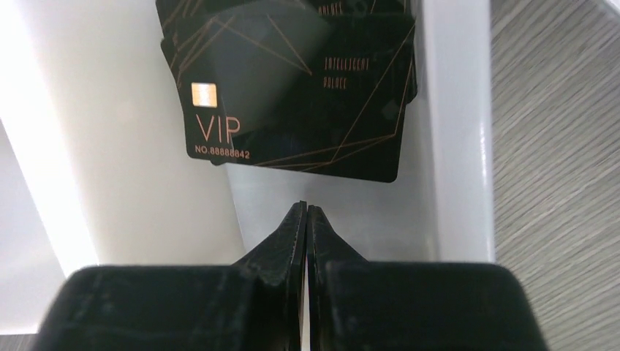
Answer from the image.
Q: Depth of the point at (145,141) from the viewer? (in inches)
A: 4.7 in
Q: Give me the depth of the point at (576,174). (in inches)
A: 4.8 in
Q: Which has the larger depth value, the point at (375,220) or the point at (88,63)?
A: the point at (375,220)
